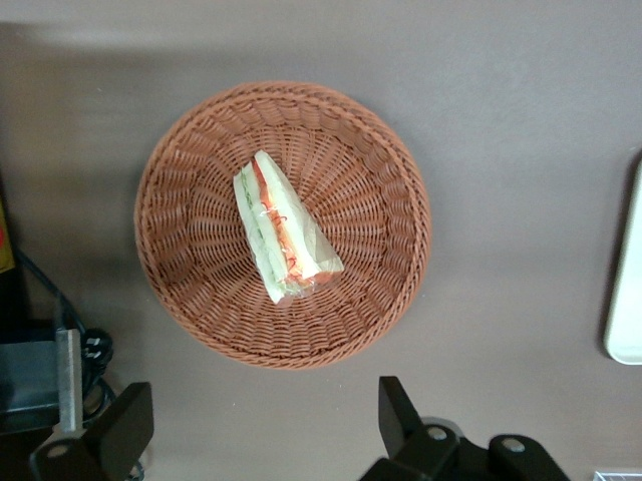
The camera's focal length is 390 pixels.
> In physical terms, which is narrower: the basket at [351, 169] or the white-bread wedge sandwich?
the white-bread wedge sandwich
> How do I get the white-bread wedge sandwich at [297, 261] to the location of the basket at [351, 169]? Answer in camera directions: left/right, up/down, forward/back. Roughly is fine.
right: 0.05 m, up: 0.09 m, forward: 0.09 m
